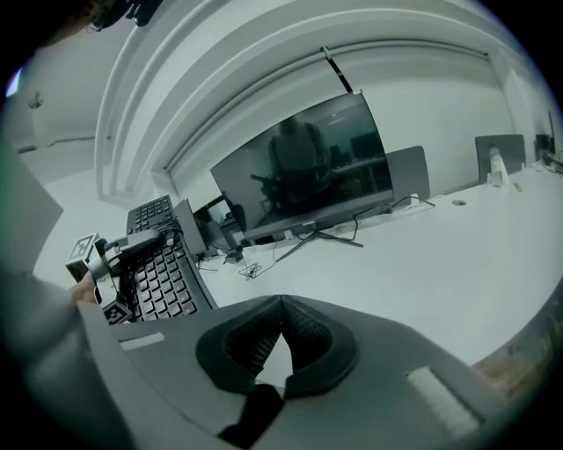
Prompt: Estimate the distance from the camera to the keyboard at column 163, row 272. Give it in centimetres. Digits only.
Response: 17.7

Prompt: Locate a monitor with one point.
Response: column 304, row 166

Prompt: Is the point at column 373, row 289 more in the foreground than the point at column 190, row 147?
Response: Yes

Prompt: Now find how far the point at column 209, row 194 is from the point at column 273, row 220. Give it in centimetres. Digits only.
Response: 92.3

